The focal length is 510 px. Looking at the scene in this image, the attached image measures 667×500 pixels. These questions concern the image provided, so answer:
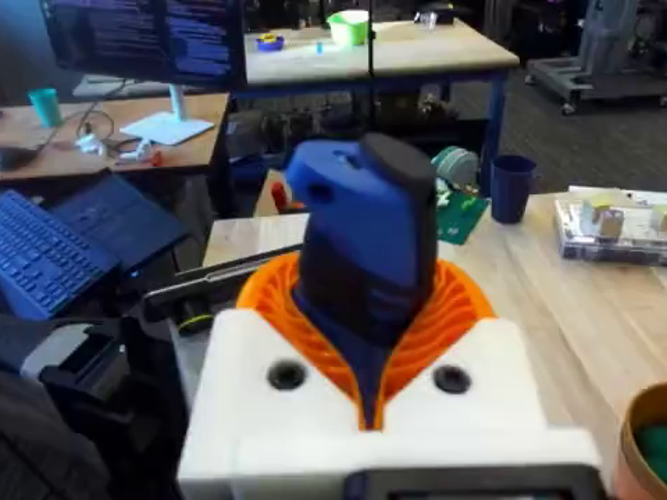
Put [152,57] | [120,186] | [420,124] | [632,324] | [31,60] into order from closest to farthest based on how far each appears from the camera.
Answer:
[632,324]
[120,186]
[152,57]
[420,124]
[31,60]

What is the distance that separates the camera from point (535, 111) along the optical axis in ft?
12.01

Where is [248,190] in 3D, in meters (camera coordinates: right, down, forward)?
(-0.467, -0.325, 2.810)

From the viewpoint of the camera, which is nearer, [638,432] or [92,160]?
[638,432]

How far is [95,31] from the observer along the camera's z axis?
147.1 cm

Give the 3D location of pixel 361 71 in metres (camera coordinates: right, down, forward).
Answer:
(0.120, -0.747, 2.108)

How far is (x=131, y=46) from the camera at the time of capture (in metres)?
1.47

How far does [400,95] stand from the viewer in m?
2.63

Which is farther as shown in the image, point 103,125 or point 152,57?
point 103,125

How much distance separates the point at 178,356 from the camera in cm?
29.4

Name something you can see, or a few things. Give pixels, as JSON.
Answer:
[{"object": "bucket", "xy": [638, 431]}, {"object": "screwdriver", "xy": [361, 238]}]

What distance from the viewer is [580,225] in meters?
0.80

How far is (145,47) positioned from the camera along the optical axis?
145.4cm

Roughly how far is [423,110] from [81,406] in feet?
7.97

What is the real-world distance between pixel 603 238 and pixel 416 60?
167.0cm

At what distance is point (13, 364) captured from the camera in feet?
1.31

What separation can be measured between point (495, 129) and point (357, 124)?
2.661 ft

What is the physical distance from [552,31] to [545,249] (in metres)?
4.24
